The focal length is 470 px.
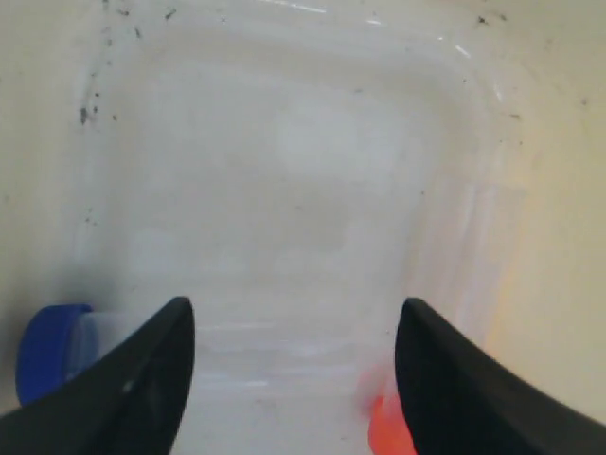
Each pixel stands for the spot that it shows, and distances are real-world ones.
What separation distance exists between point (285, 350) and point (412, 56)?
0.361 ft

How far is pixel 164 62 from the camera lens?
145 mm

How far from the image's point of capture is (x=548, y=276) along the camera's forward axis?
152 mm

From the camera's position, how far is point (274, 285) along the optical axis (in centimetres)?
16.4

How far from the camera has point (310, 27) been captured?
146mm

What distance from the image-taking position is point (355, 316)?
0.554 ft

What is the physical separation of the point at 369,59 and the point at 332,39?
13mm

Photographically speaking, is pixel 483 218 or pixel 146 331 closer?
pixel 146 331

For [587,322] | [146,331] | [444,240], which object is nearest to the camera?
[146,331]

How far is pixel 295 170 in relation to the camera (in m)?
0.156

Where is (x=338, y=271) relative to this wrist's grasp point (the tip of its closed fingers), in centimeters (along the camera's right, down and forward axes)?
(1.4, -0.9, 4.4)

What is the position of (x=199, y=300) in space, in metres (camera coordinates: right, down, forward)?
(-0.036, 0.032, 0.163)

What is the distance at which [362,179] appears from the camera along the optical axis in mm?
158

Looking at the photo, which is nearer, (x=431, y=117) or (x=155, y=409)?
(x=155, y=409)

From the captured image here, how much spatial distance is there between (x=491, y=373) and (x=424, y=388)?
20 millimetres

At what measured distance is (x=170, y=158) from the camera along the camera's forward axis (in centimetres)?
15.2

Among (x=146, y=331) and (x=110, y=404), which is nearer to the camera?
(x=110, y=404)

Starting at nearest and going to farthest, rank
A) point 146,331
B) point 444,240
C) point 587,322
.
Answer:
point 146,331 < point 587,322 < point 444,240

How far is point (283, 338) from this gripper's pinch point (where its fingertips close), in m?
0.051

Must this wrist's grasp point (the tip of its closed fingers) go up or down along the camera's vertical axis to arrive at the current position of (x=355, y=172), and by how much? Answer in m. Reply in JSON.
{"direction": "up", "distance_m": 0.044}

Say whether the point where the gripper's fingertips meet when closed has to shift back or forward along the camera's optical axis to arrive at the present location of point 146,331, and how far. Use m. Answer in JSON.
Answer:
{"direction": "back", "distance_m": 0.024}

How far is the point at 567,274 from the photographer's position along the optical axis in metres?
0.147

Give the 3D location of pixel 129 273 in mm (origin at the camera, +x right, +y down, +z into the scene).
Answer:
(-58, 22, 158)

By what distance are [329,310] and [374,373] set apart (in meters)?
0.031

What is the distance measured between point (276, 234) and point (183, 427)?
8.0cm

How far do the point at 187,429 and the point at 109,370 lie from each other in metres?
0.106

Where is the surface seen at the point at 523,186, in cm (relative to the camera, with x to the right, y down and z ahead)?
(7.5, -0.7, 15.9)
